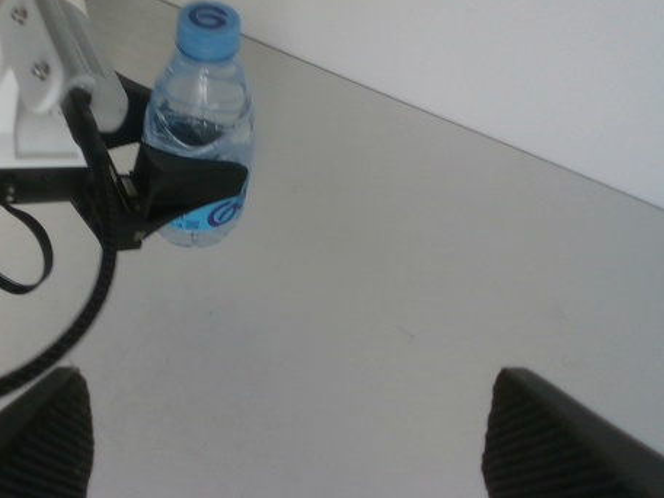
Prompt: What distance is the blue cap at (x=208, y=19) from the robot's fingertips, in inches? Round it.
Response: 9

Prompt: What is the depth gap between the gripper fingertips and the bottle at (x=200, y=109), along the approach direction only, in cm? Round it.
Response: 22

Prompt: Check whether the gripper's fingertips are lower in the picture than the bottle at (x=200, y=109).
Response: yes

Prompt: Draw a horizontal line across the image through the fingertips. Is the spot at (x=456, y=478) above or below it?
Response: below

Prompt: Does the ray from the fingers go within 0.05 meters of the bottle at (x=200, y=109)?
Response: yes

